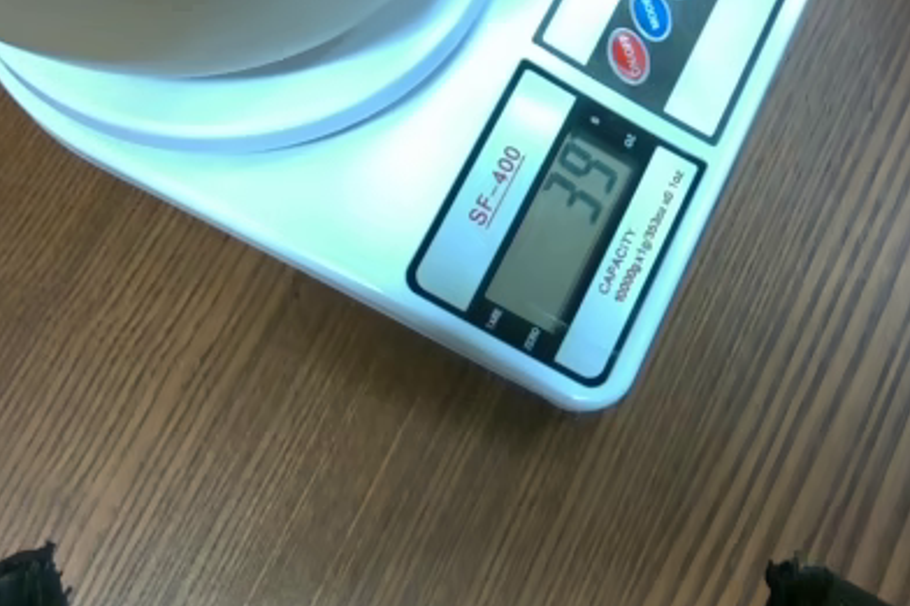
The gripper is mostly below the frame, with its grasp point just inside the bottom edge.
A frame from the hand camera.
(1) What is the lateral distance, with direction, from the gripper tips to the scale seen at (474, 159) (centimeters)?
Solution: 1.1 right
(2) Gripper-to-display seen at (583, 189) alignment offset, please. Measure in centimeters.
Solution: 3.9 right and 2.1 up
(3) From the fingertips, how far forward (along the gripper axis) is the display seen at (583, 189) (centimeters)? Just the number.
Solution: 11.7
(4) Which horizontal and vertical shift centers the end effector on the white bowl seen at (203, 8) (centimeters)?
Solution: 3.6 left and 6.6 up
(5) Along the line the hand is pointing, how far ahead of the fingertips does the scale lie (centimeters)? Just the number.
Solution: 11.7
